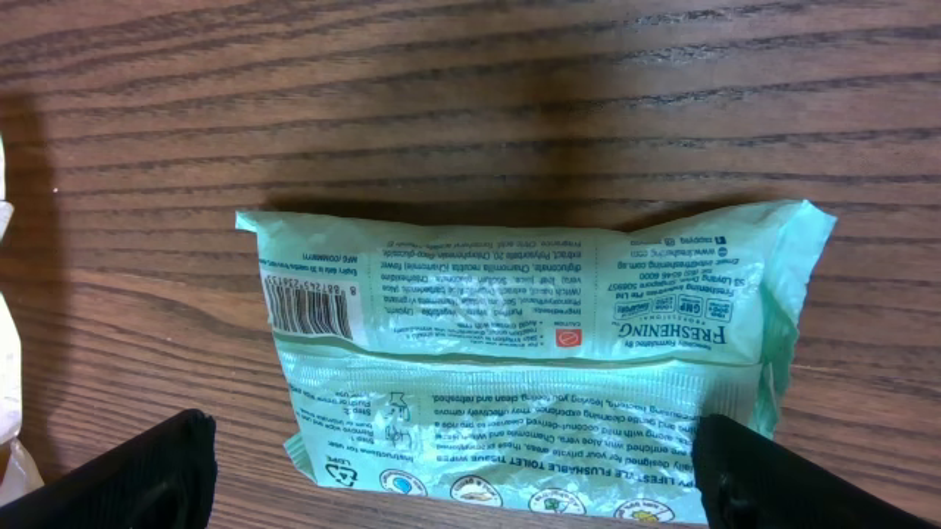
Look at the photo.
**How should the TCP move, along its own three axes, to reach the green packet at pixel [510, 357]?**
Right: 10 mm, up: 9 mm and forward: 14 mm.

